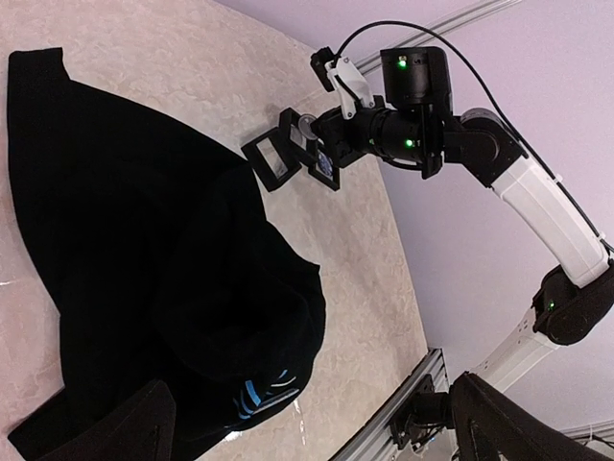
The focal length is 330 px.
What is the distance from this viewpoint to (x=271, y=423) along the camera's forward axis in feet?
1.069

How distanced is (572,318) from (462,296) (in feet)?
1.277

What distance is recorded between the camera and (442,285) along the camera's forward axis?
2.368ft

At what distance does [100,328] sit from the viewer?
21.8 centimetres

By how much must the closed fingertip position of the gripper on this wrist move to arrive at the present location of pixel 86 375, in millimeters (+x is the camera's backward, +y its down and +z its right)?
(-107, 59, -167)

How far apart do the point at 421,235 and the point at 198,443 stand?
2.106 ft

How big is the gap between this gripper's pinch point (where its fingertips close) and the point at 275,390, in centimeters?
6.2

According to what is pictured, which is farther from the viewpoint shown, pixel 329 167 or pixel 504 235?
pixel 504 235

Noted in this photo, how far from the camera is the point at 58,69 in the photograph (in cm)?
23.4

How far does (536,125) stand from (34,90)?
81.8 centimetres

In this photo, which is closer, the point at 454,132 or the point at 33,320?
the point at 33,320

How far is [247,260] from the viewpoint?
0.272 m

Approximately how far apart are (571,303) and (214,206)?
411mm

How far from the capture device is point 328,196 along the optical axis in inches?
21.18

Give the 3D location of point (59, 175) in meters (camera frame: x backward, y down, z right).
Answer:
(-0.218, -0.042, -0.199)

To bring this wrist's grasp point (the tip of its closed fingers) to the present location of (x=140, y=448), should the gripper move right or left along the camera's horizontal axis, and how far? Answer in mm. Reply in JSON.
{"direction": "left", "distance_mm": 47}

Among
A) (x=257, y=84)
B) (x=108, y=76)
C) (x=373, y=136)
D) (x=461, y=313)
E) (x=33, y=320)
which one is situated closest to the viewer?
(x=33, y=320)

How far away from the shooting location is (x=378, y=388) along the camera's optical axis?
49.7cm

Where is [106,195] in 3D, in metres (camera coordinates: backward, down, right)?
(-0.241, -0.026, -0.162)

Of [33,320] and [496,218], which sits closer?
[33,320]

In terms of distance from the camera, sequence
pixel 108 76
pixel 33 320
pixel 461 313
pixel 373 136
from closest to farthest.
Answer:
1. pixel 33 320
2. pixel 108 76
3. pixel 373 136
4. pixel 461 313

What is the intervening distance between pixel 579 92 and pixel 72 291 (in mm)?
872

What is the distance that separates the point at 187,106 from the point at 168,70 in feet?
0.175

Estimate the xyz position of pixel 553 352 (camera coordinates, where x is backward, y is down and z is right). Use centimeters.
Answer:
(-56.9, 27.9, 54.9)

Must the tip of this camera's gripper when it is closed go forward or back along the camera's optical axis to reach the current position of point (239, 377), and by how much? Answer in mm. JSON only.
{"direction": "forward", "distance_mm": 50}

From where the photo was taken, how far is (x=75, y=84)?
0.817ft

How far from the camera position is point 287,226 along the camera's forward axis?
440 mm
